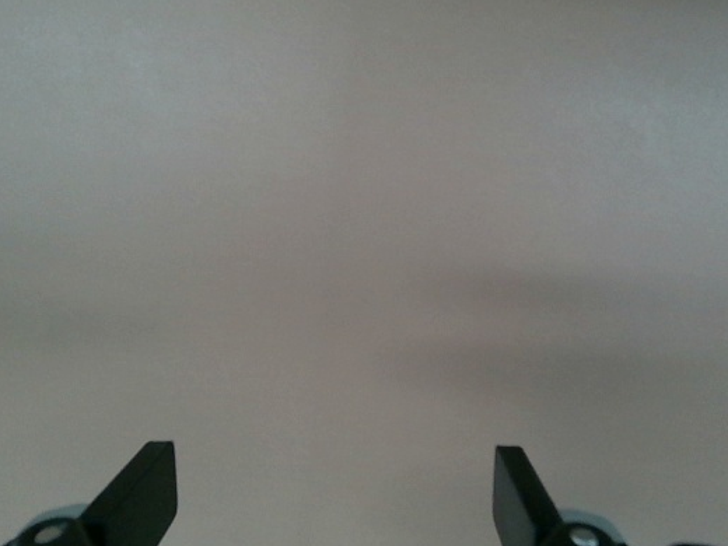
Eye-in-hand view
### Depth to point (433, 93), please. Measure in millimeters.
501 millimeters.

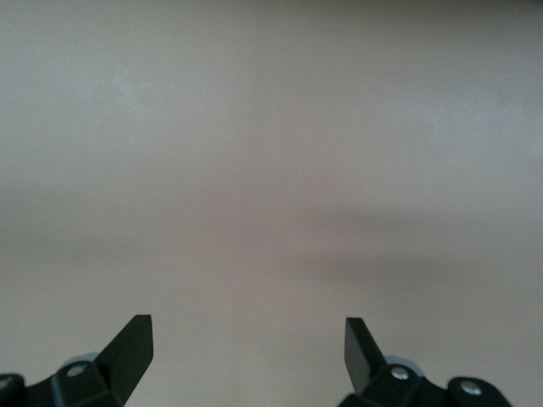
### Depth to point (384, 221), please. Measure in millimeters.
544 millimeters.

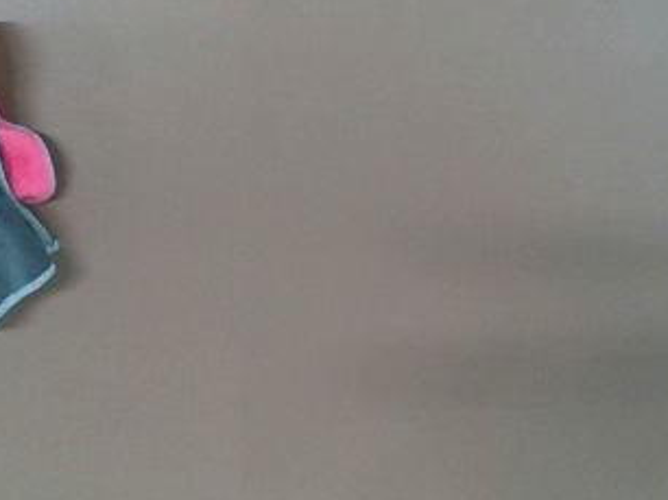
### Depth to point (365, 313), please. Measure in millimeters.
591 millimeters.

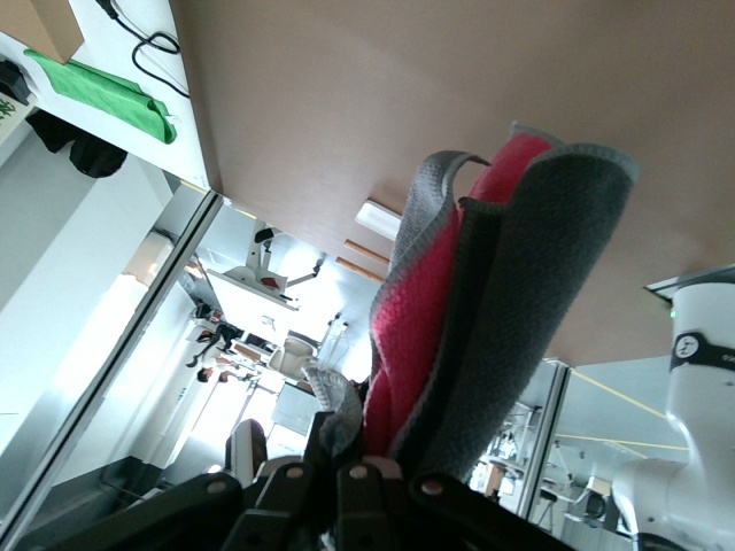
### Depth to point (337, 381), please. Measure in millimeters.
169 millimeters.

